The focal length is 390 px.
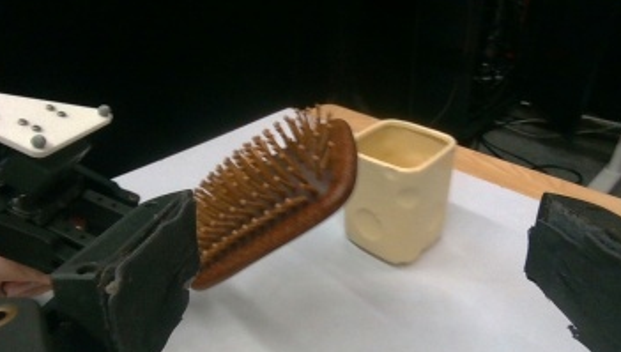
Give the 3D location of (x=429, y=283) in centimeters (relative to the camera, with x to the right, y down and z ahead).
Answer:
(10.7, 9.7, 33.8)

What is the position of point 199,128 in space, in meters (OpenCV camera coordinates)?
(-0.379, -0.162, 1.332)

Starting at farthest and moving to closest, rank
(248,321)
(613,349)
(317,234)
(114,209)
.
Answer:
(317,234) > (248,321) > (114,209) > (613,349)

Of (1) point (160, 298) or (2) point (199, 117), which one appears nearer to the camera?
(1) point (160, 298)

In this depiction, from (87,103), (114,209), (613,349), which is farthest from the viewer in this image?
(87,103)

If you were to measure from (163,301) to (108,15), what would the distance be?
3.833 feet

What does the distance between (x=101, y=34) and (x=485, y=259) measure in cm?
109.1

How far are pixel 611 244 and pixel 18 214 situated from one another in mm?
274

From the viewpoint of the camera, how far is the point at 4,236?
22.3 centimetres

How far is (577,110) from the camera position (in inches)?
59.90

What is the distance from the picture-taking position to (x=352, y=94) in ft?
5.403

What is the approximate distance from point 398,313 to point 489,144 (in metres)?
1.631

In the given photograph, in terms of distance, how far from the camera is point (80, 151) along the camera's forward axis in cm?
23.5

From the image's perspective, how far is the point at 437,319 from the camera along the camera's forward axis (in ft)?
1.004

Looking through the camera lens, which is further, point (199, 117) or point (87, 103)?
point (199, 117)

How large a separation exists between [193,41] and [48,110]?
1.073 m

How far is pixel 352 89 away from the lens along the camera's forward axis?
163.5cm

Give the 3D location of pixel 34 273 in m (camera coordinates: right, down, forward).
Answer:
(-0.178, 0.063, 0.250)

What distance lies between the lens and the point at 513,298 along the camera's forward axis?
31.8cm

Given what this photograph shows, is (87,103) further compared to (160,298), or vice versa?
(87,103)

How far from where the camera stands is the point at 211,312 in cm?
33.1

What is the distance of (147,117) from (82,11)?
1.064 feet

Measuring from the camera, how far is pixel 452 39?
59.55 inches
